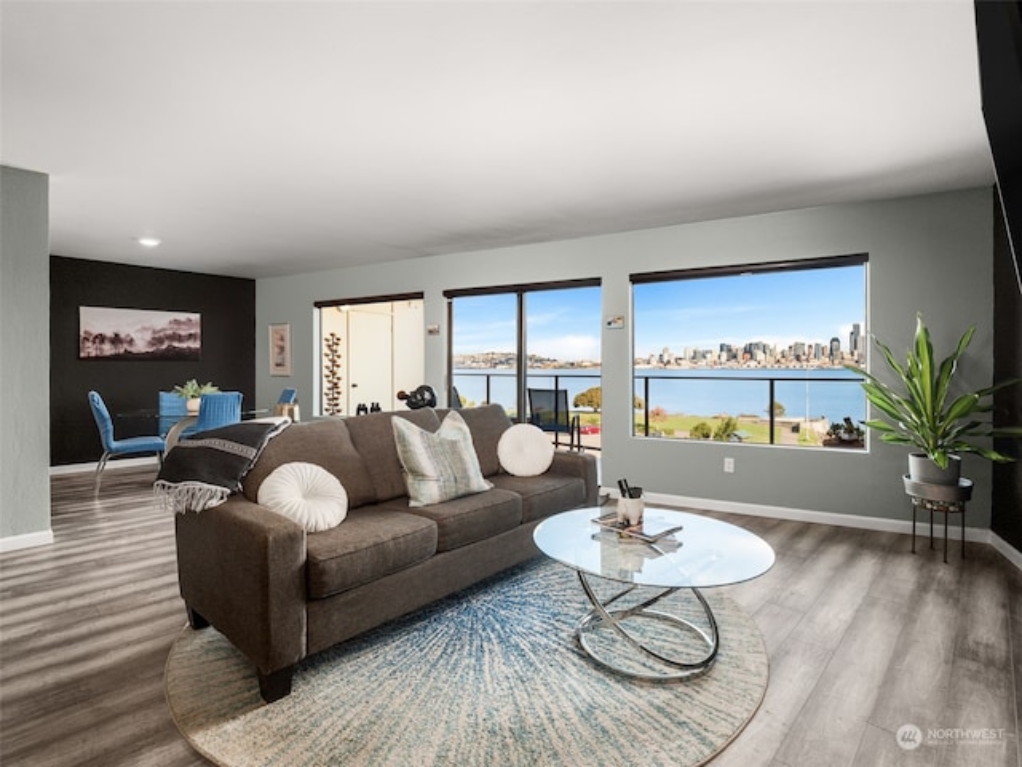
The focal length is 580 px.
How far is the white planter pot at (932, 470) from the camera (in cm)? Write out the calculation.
Opposite edges: (907, 468), (960, 471)
Actual size ≈ 33.6 cm
Size in the image = √((960 - 907)² + (471 - 468)²) = 53 px
Distance from the camera = focal length × actual size / size in the image = 580 × 33.6 / 53 = 367.7 cm
